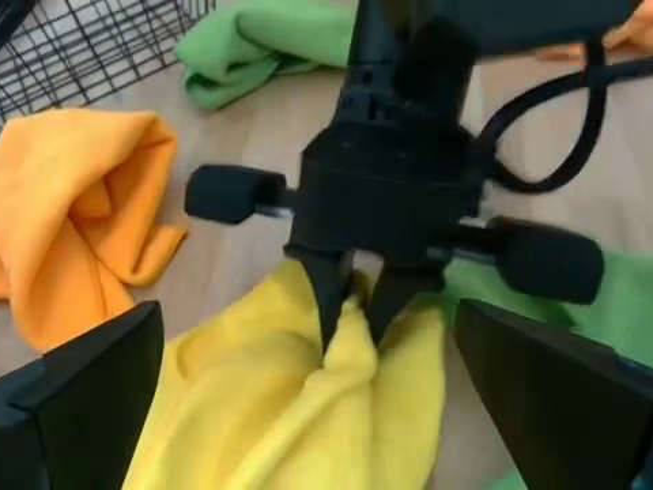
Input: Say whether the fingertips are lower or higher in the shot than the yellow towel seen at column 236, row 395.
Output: In the shot, the fingertips appear higher than the yellow towel seen at column 236, row 395.
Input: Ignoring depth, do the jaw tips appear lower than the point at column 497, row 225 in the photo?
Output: Yes.
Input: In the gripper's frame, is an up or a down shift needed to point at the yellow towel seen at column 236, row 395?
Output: Move the gripper down.
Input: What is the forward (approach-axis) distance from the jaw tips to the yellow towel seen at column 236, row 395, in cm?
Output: I'd say 8.6 cm.
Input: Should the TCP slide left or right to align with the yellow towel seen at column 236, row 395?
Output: Left, I think.
